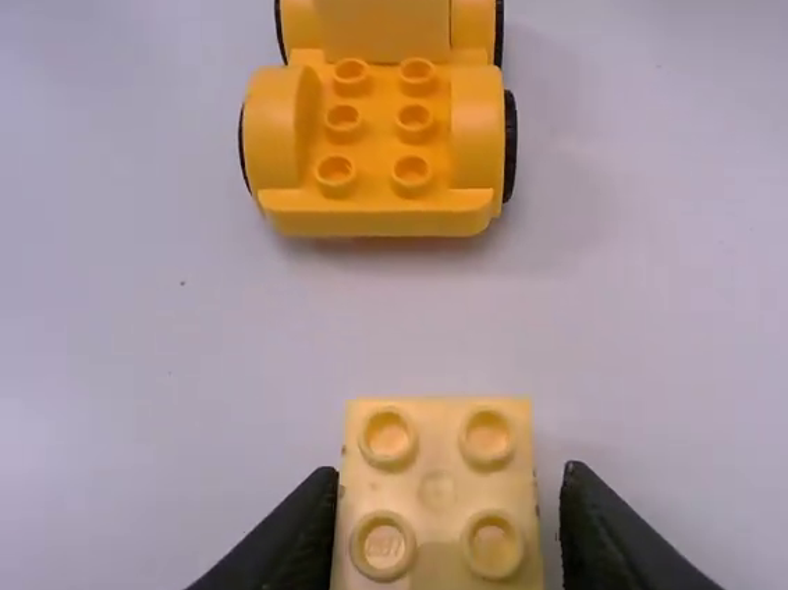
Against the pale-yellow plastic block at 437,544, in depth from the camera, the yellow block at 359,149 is farther.
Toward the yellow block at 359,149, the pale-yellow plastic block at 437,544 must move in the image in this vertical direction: up.
